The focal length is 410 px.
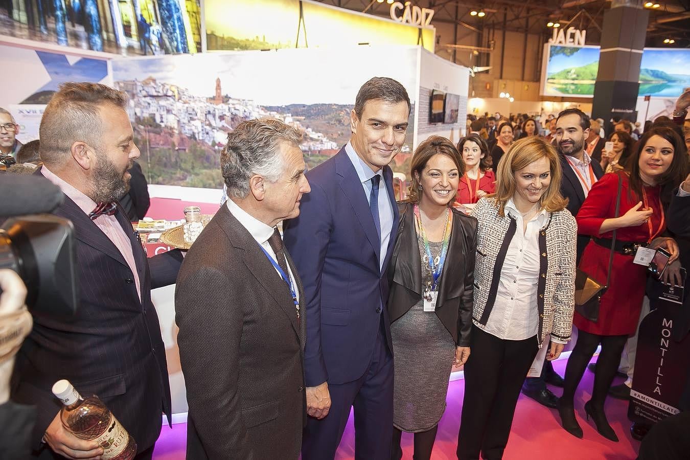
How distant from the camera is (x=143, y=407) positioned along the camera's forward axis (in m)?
1.54

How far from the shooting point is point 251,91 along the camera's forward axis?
468cm

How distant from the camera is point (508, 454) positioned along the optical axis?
2.64 meters

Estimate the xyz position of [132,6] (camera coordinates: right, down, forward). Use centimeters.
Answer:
(-279, -294, 539)

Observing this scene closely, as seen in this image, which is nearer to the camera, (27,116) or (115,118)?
(115,118)

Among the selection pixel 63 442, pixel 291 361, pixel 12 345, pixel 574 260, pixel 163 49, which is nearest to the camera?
pixel 12 345

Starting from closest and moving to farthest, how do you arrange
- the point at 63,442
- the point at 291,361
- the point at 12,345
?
the point at 12,345, the point at 63,442, the point at 291,361

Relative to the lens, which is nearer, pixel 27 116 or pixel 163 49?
pixel 27 116

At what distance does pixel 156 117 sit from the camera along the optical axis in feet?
17.6

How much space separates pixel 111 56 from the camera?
5434 millimetres

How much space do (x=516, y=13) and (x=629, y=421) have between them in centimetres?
2452

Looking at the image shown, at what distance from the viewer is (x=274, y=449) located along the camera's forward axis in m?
1.43

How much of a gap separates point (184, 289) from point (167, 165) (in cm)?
490

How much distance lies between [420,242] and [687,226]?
5.34ft

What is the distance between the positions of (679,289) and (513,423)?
1.39 m

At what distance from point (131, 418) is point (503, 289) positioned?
5.92 ft

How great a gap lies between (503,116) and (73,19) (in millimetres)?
19400

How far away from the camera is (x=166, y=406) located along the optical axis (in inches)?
66.6

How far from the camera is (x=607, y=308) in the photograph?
2.70 m

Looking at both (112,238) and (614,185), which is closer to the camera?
(112,238)

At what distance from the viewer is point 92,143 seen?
139cm

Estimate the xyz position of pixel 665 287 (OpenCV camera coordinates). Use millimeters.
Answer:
(2014, 361, 2578)

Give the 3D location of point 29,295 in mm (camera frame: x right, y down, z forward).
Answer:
(-406, 85, 529)
